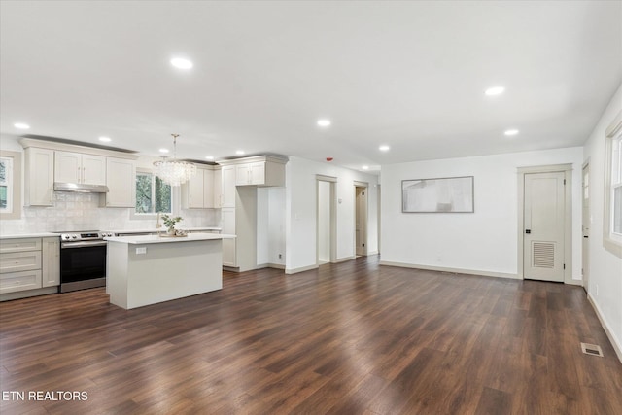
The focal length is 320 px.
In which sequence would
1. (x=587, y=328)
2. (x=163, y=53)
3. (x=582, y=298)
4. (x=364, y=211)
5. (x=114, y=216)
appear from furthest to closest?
1. (x=364, y=211)
2. (x=114, y=216)
3. (x=582, y=298)
4. (x=587, y=328)
5. (x=163, y=53)

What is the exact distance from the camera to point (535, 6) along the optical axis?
1.86 metres

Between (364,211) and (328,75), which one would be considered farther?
(364,211)

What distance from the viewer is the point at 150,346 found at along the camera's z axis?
3072 millimetres

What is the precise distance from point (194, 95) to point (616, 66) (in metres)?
3.71

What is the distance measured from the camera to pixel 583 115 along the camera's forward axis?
3.88m

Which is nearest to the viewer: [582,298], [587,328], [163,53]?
[163,53]

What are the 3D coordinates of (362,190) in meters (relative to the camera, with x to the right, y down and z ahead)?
(1.52, -0.48, 9.45)

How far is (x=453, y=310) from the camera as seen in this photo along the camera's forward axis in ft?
13.8

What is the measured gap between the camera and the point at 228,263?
7031 mm

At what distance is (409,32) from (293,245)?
5.16 m

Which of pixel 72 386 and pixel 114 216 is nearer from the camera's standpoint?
pixel 72 386

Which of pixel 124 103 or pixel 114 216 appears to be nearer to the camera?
pixel 124 103

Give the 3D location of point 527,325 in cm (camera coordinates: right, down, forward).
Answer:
(244, 133, 365)

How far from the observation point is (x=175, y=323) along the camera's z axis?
3723 mm

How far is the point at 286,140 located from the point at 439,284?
144 inches

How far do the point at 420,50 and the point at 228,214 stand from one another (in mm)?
5501

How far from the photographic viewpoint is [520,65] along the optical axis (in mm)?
2594

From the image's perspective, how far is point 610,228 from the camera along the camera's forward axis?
134 inches

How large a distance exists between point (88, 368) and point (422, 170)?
21.9 feet

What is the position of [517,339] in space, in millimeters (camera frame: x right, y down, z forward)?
(2061, 1319, 3234)

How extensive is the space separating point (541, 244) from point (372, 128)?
409 cm

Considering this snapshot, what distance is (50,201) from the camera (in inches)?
206
